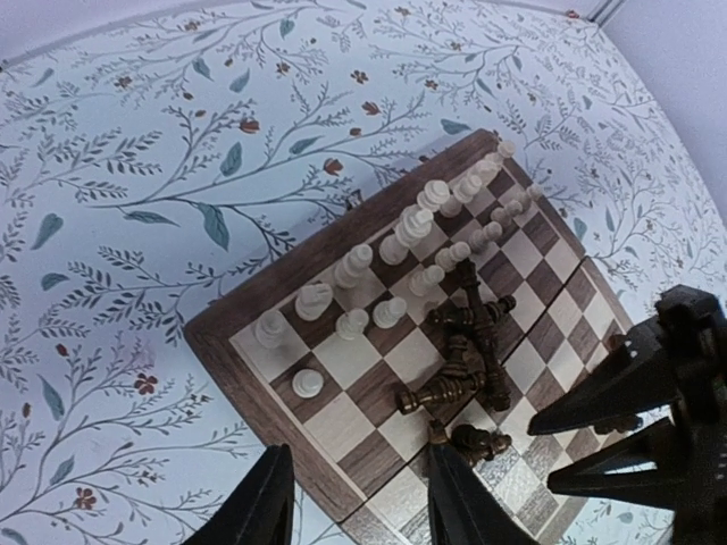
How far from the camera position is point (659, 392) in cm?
11.8

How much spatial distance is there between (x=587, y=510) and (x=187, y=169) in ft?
1.407

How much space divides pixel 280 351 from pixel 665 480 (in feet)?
0.682

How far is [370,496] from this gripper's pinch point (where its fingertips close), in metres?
0.130

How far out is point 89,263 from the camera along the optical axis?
0.217 metres

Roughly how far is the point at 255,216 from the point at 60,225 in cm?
14.6

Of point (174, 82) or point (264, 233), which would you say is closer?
point (264, 233)

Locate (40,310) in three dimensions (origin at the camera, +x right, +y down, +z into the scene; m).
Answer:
(-0.214, 0.029, 0.197)

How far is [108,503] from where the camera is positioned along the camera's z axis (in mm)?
173

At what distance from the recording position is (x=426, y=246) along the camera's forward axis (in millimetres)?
258

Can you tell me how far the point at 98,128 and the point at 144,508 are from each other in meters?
0.277

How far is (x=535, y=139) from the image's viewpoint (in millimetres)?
367

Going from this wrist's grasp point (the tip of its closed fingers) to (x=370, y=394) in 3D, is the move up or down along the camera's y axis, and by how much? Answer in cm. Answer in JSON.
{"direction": "down", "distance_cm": 2.2}

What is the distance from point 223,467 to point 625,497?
21.9 centimetres

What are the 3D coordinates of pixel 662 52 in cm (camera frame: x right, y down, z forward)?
(58.5, -41.5, 51.0)

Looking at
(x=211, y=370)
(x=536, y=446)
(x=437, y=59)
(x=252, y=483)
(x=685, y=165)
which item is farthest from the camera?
(x=685, y=165)

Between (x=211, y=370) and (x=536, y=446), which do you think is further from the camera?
(x=536, y=446)

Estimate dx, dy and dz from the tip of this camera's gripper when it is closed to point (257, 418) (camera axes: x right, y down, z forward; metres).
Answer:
(-0.057, 0.031, 0.102)

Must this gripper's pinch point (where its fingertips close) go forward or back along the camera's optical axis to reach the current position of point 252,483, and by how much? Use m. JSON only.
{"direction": "back", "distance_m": 0.021}

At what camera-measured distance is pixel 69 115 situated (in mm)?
243

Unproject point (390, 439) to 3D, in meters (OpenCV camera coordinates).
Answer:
(0.017, 0.100, 0.210)

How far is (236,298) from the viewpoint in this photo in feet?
0.704

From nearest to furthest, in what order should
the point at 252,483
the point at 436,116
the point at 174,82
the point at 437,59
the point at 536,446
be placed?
the point at 252,483, the point at 536,446, the point at 174,82, the point at 436,116, the point at 437,59

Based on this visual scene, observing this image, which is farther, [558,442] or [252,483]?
[558,442]

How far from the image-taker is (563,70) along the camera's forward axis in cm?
44.3

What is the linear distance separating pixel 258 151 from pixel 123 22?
229 millimetres

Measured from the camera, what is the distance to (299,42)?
32.5 centimetres
